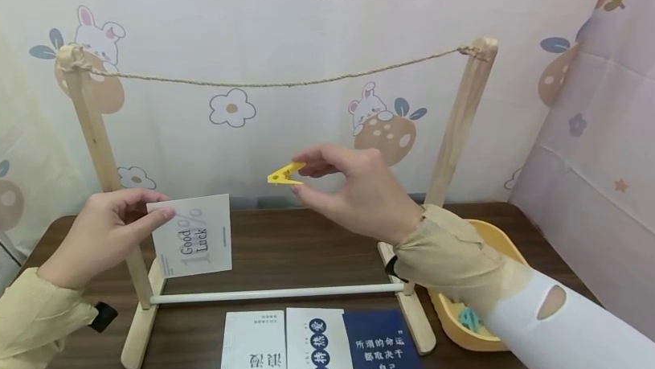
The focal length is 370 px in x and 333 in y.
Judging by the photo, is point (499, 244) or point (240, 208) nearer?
point (499, 244)

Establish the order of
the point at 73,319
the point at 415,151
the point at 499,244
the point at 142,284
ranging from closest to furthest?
1. the point at 73,319
2. the point at 142,284
3. the point at 499,244
4. the point at 415,151

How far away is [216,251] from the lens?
478 millimetres

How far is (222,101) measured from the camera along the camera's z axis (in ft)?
2.205

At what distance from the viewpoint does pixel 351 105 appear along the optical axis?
678mm

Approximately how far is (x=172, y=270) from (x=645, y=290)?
2.222ft

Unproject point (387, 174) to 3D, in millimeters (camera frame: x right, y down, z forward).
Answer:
(54, -11, 356)

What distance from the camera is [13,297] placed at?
31.5 cm

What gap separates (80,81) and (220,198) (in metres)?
0.199

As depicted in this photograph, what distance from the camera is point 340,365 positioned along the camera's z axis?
21.70 inches

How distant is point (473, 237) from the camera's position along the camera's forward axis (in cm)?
34.3

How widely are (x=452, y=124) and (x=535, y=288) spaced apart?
20.1cm

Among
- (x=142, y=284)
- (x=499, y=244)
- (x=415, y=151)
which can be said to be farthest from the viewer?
(x=415, y=151)

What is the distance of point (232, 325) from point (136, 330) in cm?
14.5

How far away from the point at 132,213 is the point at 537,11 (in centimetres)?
70.5

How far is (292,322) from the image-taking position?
1.969 ft

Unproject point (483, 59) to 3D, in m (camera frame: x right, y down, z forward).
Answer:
(0.147, -0.133, 0.372)

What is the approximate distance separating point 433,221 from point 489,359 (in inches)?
14.09

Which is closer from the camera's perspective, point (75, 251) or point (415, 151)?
point (75, 251)

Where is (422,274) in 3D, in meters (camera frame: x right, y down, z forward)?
(0.084, 0.089, 0.352)

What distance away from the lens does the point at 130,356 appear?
0.517 meters

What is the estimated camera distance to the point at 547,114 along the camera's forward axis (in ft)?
2.343
